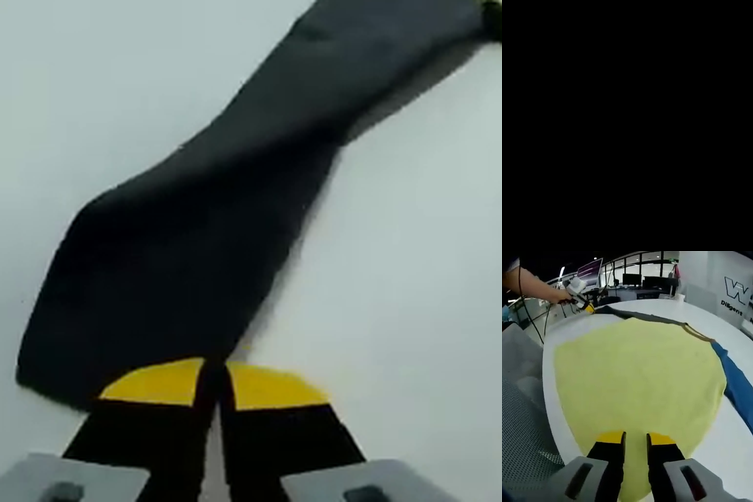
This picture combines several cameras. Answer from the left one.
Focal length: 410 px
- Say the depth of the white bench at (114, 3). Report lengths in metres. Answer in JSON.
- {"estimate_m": 0.278}
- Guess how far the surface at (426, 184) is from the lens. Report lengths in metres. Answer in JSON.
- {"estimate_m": 0.173}
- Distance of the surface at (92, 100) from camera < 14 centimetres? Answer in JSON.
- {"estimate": false}
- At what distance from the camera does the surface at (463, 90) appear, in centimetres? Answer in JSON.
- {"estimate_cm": 19.3}
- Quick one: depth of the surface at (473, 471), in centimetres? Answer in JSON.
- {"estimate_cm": 12.1}
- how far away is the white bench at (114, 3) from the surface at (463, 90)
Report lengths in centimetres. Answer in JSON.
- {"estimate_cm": 27.0}
